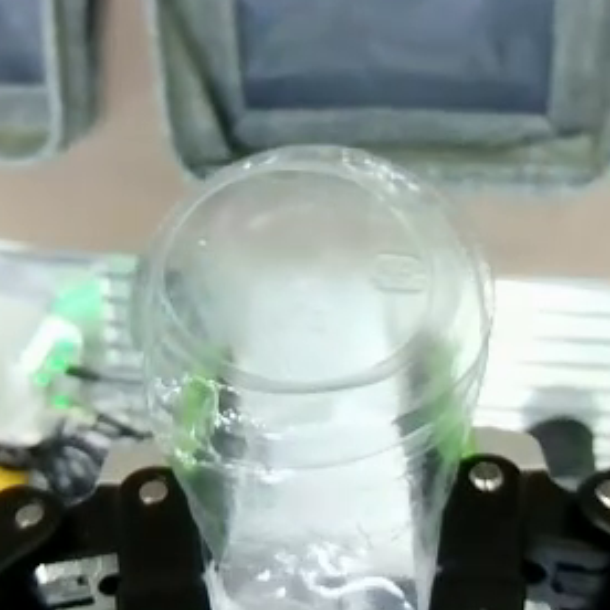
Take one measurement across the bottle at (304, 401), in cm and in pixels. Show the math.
Physical size ≈ 4.4 cm
Endpoints: (148, 376), (468, 429)
Size in pixels = √((468 − 148)² + (429 − 376)²) = 324 px
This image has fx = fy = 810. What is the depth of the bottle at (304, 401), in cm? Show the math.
Distance from the camera = focal length × physical size / size in pixels = 810 × 4.4 / 324 = 11.0 cm
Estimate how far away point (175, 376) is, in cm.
10.6
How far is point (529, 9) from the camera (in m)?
0.500
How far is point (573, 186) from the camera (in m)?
0.472
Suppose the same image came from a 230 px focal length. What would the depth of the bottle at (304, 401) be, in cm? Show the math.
Distance from the camera = focal length × physical size / size in pixels = 230 × 4.4 / 324 = 3.1 cm
